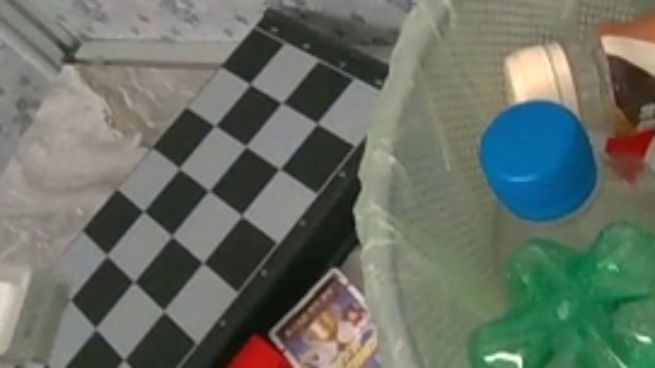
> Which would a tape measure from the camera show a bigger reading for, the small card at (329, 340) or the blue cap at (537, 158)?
the small card
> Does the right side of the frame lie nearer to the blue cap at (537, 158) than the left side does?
yes
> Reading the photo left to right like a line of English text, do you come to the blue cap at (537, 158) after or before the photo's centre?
after
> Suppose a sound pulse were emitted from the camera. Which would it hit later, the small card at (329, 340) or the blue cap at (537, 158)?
the small card
